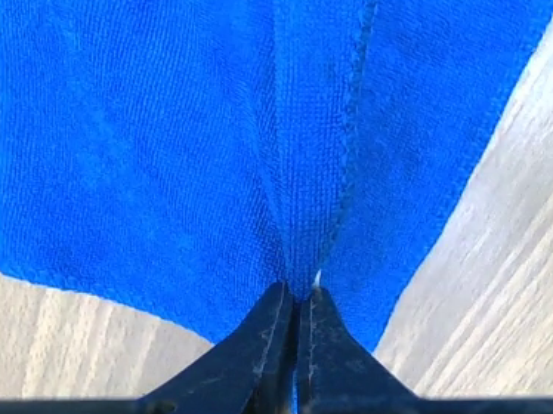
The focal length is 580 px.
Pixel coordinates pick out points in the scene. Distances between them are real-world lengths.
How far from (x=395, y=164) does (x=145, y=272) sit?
8.2 centimetres

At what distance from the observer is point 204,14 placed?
0.476 ft

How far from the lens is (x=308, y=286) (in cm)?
14.6

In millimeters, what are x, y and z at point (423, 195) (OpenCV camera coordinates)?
(42, -3, 163)

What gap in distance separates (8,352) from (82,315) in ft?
0.131

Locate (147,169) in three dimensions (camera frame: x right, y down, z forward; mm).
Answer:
(-36, -10, 165)

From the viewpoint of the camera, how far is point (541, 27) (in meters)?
0.142

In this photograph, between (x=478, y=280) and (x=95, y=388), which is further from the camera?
(x=95, y=388)

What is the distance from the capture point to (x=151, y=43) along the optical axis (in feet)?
0.495

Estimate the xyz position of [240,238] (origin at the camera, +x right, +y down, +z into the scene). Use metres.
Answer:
(-0.010, 0.009, 0.168)

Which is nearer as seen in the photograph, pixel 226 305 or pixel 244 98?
pixel 244 98

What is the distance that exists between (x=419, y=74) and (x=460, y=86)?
0.012 m

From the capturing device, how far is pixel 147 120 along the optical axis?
15.9 centimetres

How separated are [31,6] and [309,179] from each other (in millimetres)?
84

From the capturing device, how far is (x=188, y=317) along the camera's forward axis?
7.44 inches

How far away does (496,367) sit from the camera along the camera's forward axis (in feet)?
0.642

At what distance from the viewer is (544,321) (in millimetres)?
184

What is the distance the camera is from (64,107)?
16.3 cm

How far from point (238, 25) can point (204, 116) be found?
2.5 centimetres

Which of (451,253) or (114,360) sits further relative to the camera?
(114,360)

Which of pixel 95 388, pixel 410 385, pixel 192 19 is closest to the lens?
pixel 192 19

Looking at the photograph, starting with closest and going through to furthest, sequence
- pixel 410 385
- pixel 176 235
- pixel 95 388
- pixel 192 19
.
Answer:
pixel 192 19 < pixel 176 235 < pixel 410 385 < pixel 95 388
